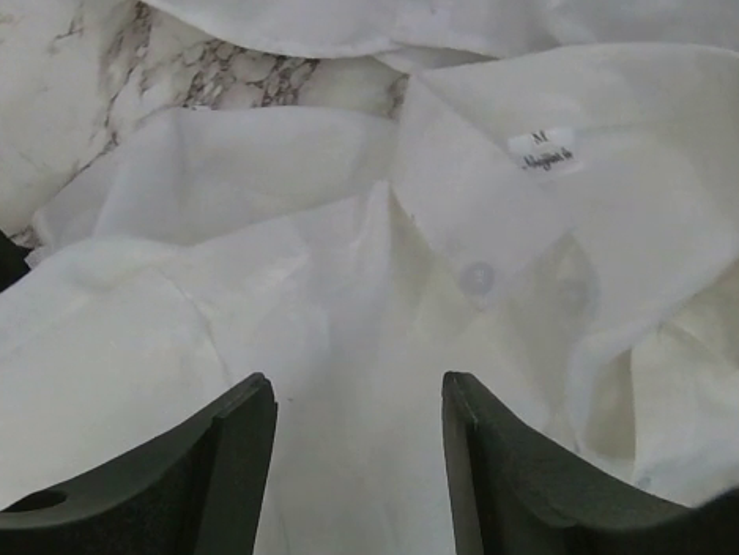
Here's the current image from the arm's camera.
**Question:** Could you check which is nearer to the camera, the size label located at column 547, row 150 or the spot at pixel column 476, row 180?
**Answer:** the spot at pixel column 476, row 180

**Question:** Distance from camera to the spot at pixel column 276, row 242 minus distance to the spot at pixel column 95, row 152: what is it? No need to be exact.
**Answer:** roughly -6 inches

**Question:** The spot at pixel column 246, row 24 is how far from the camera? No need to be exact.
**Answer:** roughly 13 inches

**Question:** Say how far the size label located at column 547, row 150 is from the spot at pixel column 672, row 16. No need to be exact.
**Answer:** roughly 4 inches

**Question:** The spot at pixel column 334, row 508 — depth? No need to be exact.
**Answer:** roughly 7 inches

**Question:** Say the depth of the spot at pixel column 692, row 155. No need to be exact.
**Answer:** roughly 11 inches

